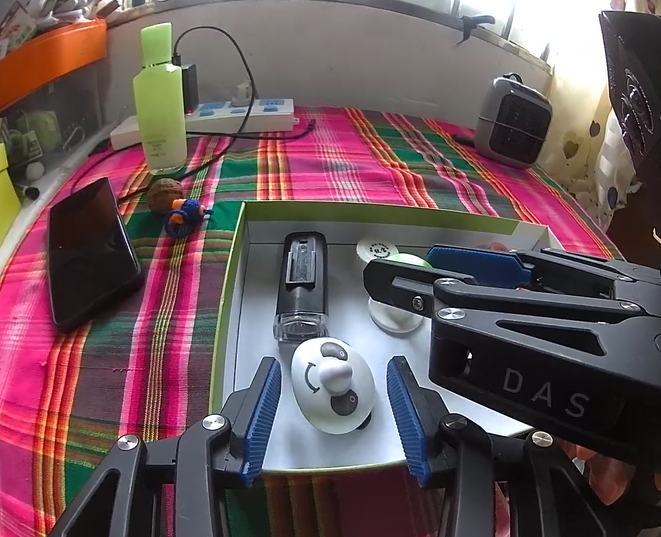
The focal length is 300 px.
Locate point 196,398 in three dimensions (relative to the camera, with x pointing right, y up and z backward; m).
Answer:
(-0.065, -0.062, -0.124)

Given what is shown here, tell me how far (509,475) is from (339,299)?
131mm

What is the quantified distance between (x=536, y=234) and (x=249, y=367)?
0.240m

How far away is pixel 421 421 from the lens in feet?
0.247

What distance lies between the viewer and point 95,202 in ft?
0.659

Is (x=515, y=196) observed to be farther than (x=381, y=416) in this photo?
Yes

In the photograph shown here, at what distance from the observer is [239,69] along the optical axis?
0.426m

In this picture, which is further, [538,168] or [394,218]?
[538,168]

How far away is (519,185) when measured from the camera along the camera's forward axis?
34.5 cm

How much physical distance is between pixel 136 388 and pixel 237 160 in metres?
0.235

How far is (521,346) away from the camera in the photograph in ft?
0.160

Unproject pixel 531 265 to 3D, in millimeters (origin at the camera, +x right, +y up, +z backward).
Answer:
(97, 3, -120)

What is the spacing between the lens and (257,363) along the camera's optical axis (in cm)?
14.0

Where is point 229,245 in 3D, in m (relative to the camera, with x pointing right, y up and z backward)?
(-0.068, 0.016, -0.194)

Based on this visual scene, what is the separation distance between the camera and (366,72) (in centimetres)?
46.8

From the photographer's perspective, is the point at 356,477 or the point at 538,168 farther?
the point at 538,168

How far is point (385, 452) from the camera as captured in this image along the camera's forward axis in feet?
0.382

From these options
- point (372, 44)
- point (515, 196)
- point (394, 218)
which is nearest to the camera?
point (394, 218)

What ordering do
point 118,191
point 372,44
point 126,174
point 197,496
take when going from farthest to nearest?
point 372,44
point 126,174
point 118,191
point 197,496

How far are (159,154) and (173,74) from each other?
8.1 centimetres

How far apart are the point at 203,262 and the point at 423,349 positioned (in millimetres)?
146

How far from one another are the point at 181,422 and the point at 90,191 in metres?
0.236

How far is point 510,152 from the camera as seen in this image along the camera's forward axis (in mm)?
365
